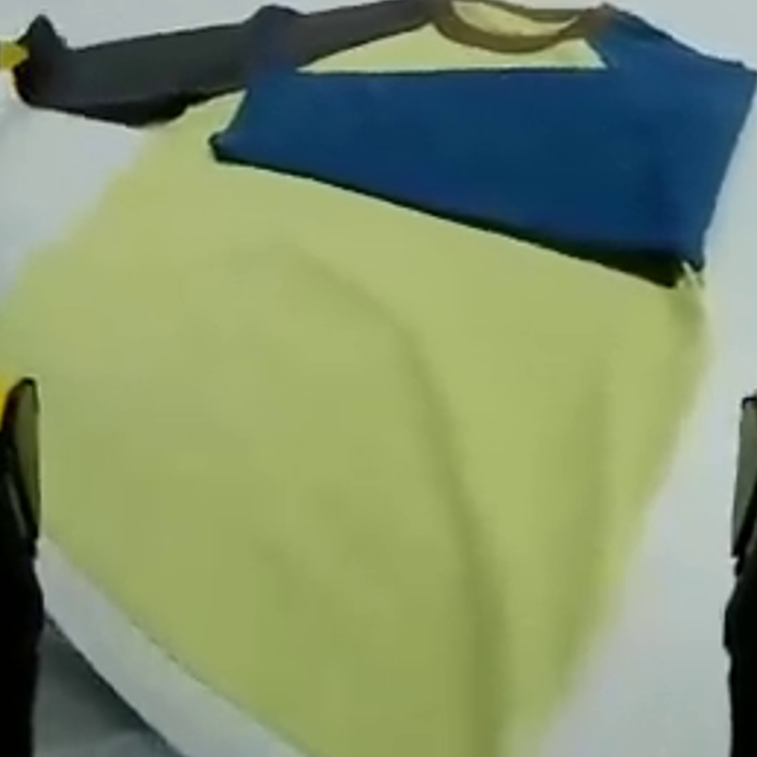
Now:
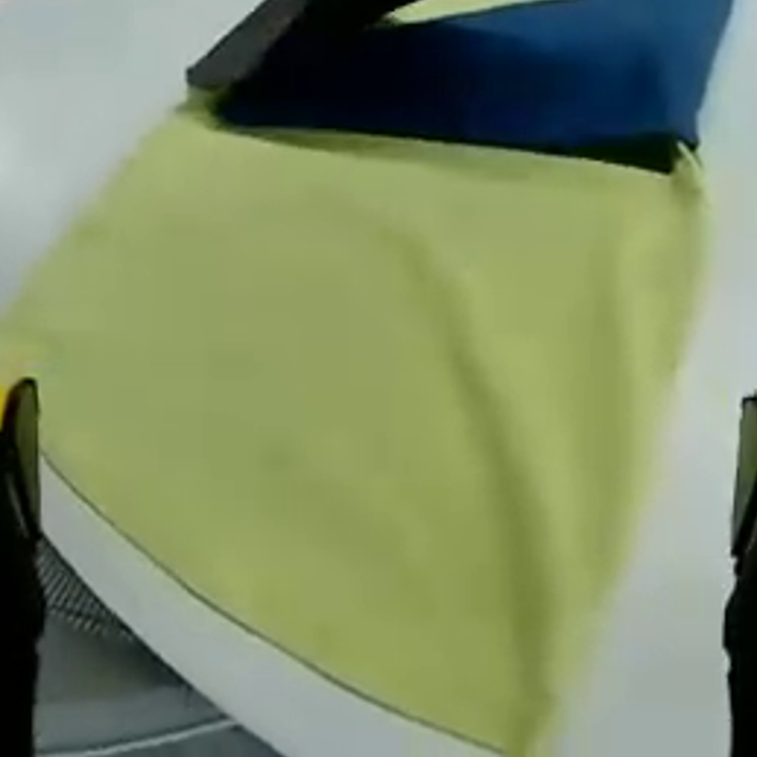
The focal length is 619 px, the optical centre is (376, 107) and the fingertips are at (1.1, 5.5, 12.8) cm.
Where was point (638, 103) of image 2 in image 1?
[648, 209]
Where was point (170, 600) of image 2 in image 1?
[138, 652]
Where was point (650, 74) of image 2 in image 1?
[663, 176]
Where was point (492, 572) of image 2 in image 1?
[453, 667]
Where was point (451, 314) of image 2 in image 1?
[436, 407]
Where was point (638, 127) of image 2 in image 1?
[646, 236]
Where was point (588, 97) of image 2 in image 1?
[598, 192]
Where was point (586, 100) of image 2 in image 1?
[595, 195]
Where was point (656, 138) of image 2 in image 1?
[661, 254]
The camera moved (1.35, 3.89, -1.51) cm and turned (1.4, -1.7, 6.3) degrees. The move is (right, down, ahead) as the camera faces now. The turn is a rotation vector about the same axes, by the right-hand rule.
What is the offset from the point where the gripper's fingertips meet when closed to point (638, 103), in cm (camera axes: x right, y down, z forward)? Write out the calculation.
Match in image 1: (648, 209)
Lens distortion: large, but it mostly cancels out here
Without the rotation = (648, 209) rotated by (-1.4, 1.7, -6.3) degrees = (682, 194)
Shift in y = 194 - 103 = 91 px
Pixels from centre = 194 - 107 = 87 px
Depth = (focal length × move down - pixels from centre × move ahead) / shift = (619 × 3.89 - 87 × (-1.51)) / 91 = (2407.91 - (-131.37)) / 91 = 2539.28 / 91 = 27.9 cm
Right of the camera ≈ 12.6 cm
Down from the camera ≈ -0.2 cm
Offset = (right, down, depth) - fingertips = (12.6, -0.2, 27.9) - (1.1, 5.5, 12.8) = (11.5, -5.7, 15.1) cm
Would the fingertips close on that exact spot? no
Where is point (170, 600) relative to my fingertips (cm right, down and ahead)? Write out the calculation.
Match in image 1: (138, 652)
Lens distortion: too large to triangulate
Depth by eye ≈ 16.8 cm
Right of the camera ≈ -7.7 cm
Down from the camera ≈ 18.6 cm
Offset = (right, down, depth) - fingertips = (-7.7, 18.6, 16.8) - (1.1, 5.5, 12.8) = (-8.8, 13.1, 4.0) cm
Would the fingertips close on that exact spot? no
